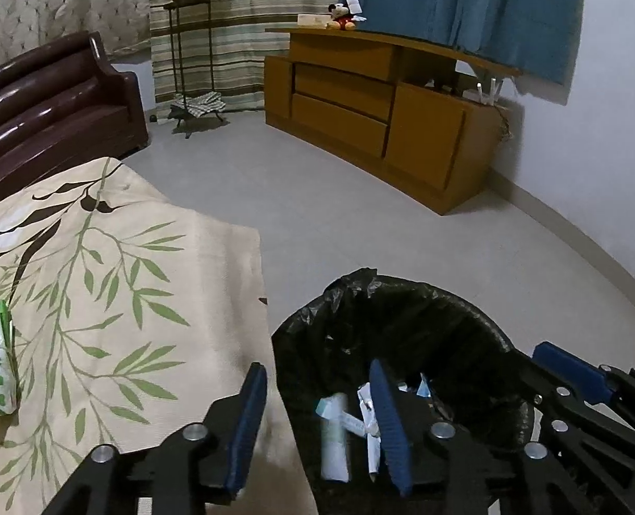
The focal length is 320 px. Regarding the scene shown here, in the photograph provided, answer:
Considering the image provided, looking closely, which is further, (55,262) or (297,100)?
(297,100)

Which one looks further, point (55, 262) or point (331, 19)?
point (331, 19)

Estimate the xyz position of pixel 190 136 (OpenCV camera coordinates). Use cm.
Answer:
(-83.2, -82.6, 190.6)

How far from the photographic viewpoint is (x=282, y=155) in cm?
164.9

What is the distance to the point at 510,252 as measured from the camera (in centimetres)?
116.5

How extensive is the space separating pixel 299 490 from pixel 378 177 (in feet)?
4.887

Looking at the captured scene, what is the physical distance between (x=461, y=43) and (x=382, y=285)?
1.648m

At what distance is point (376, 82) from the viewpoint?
1.214m

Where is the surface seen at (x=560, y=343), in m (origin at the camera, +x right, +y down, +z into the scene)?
(0.836, 0.269, 0.832)

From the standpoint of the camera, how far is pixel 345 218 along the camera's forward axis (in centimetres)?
124.1

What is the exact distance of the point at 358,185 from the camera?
4.712ft

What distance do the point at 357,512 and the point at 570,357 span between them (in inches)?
7.02

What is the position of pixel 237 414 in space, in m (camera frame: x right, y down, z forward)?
(-0.024, 0.045, 0.083)

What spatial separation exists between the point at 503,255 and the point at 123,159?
2.120 meters

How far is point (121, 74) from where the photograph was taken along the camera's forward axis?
1.463 metres

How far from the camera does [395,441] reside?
0.249 ft

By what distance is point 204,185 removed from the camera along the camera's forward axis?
141.5cm

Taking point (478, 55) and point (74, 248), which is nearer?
point (74, 248)

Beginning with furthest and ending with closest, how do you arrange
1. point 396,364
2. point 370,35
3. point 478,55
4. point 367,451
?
point 478,55 → point 370,35 → point 396,364 → point 367,451

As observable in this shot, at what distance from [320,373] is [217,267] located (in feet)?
0.574

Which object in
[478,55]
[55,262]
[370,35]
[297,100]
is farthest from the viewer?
[297,100]

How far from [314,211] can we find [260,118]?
123.3 cm

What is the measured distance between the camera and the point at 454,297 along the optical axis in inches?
11.98
